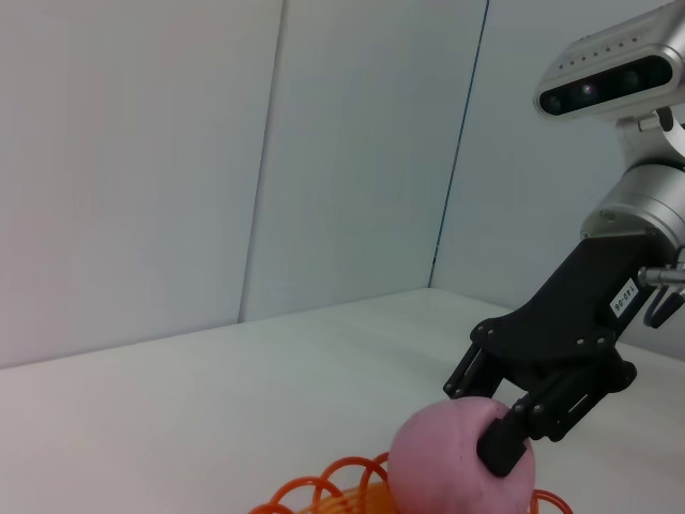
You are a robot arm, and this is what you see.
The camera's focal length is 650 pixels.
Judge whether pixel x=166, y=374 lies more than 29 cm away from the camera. Yep.
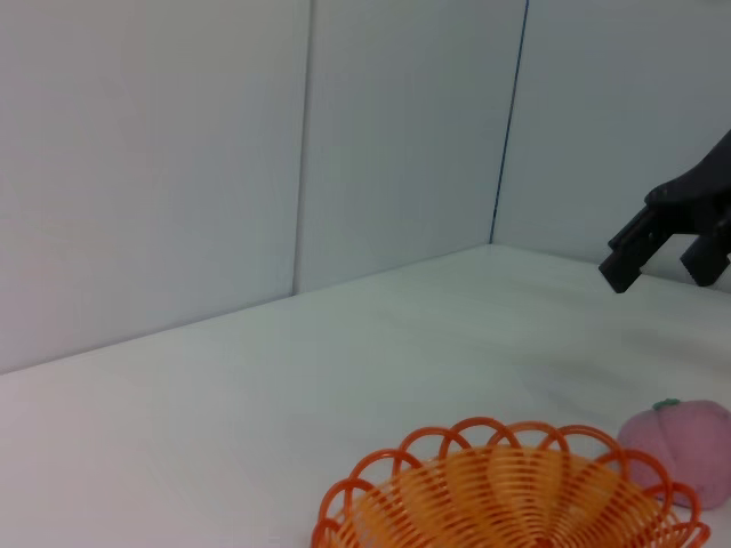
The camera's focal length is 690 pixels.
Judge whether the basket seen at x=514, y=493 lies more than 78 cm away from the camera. Nope.
